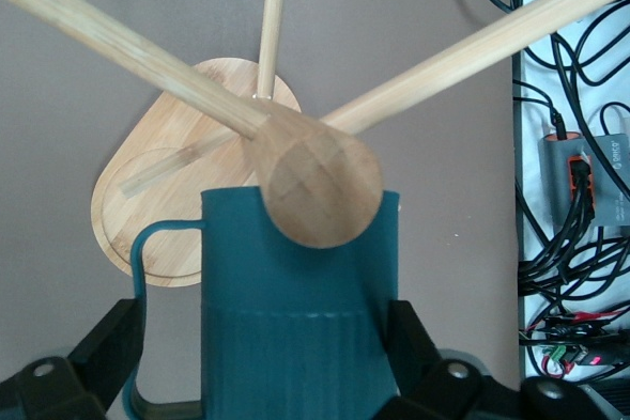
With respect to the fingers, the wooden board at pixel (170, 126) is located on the left.
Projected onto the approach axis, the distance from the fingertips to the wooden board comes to 192 millimeters.
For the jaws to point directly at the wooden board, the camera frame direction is up.
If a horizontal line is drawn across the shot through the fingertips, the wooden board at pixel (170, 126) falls above it.
